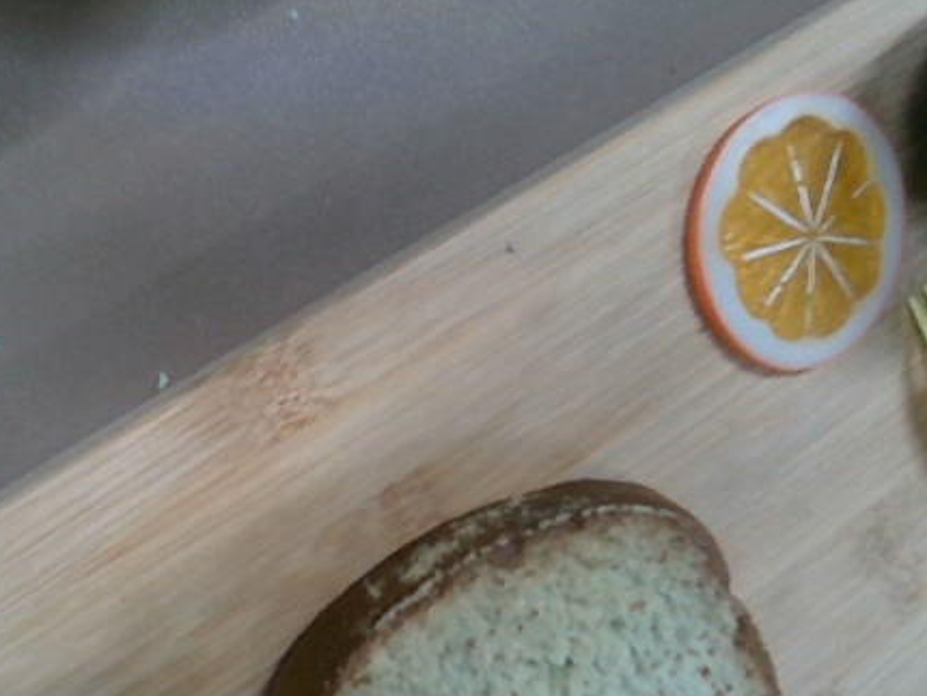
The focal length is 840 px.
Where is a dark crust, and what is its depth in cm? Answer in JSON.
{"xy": [313, 666], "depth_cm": 15.7}
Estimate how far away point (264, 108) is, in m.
0.156
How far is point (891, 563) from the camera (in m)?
0.213
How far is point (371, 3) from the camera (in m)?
0.159
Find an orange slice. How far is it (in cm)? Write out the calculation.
Position in the image: (798, 207)
Opposite edges: (796, 95), (796, 369)
Size in pixels = 369 - 95 = 274 px
True size ≈ 5.8 cm
Depth = focal length · true size / size in pixels = 840 · 5.8 / 274 = 17.8 cm
